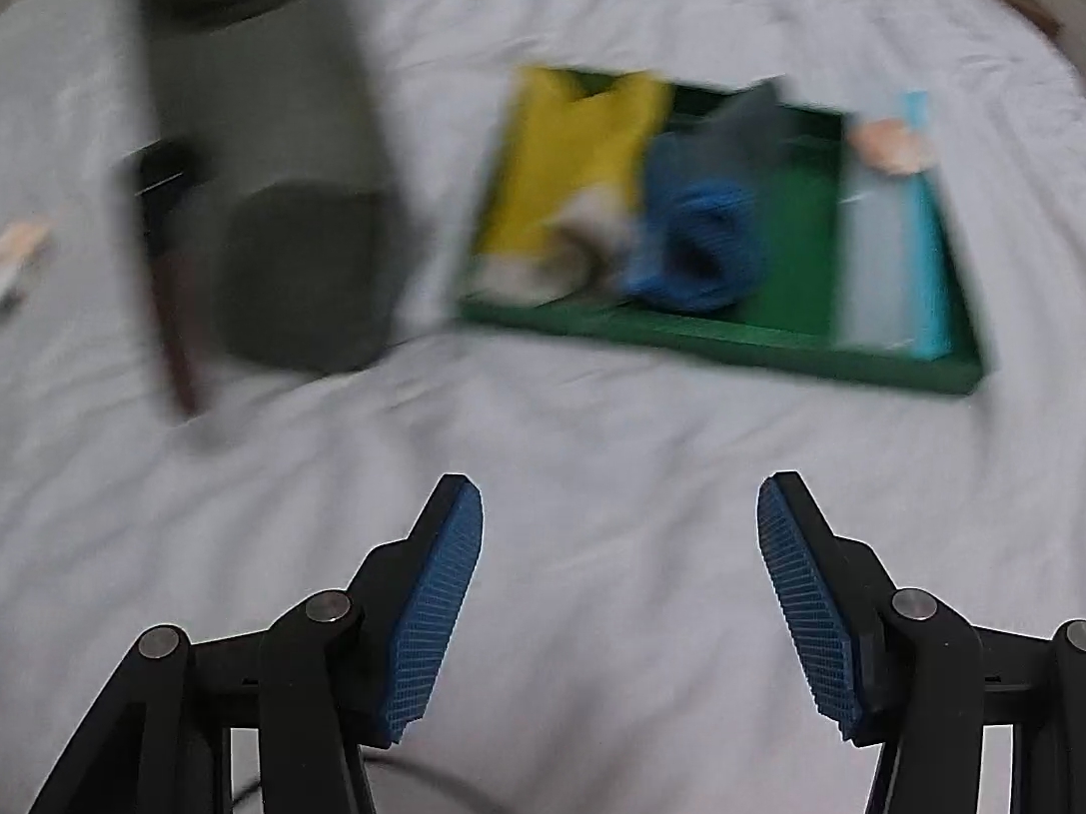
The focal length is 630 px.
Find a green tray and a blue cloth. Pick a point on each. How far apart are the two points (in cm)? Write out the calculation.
Green tray: pixel (778, 333), depth ≈ 32.3 cm
Blue cloth: pixel (700, 247), depth ≈ 33.2 cm
Difference across the image ≈ 6.1 cm
Depth difference = 33.2 - 32.3 = 0.9 cm
Straight-line distance = √(difference across the image² + depth difference²) = √(6.1² + 0.9²) = 6.2 cm
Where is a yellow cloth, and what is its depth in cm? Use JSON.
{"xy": [572, 143], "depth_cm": 38.6}
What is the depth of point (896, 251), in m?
0.373
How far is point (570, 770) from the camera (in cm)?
20.8
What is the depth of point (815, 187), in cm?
43.1
